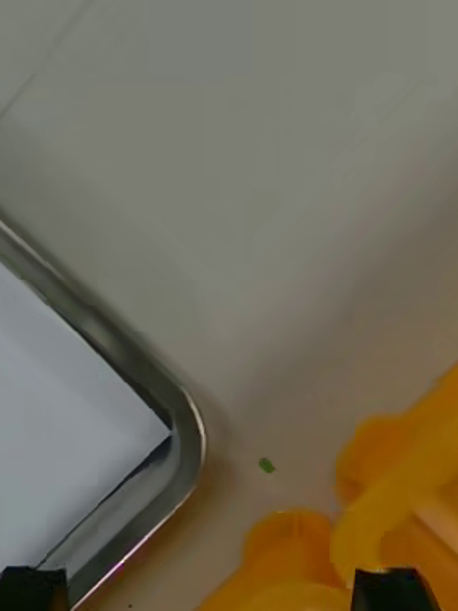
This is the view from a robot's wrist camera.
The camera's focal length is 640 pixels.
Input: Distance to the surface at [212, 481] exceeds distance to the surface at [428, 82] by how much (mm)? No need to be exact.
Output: Close to 44 mm.
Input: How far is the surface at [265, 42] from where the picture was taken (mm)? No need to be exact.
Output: That's 256 mm.
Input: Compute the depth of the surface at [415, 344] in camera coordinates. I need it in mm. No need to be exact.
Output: 279 mm, roughly.
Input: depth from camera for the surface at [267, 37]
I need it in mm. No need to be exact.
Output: Roughly 256 mm from the viewpoint.
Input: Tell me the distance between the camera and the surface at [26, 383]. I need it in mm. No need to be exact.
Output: The surface at [26, 383] sits about 291 mm away.
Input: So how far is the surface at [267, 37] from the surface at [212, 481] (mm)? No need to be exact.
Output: The distance is about 198 mm.
